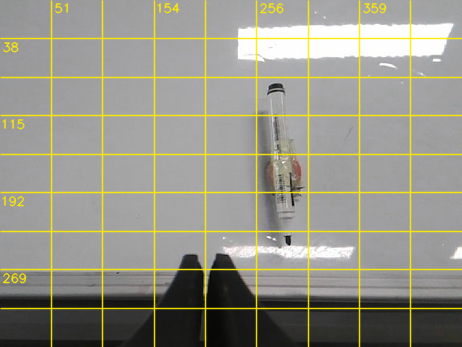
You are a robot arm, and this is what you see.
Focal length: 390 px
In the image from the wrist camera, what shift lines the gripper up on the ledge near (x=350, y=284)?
12.3 centimetres right, 13.3 centimetres down
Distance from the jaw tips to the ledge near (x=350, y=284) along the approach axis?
17.8 centimetres
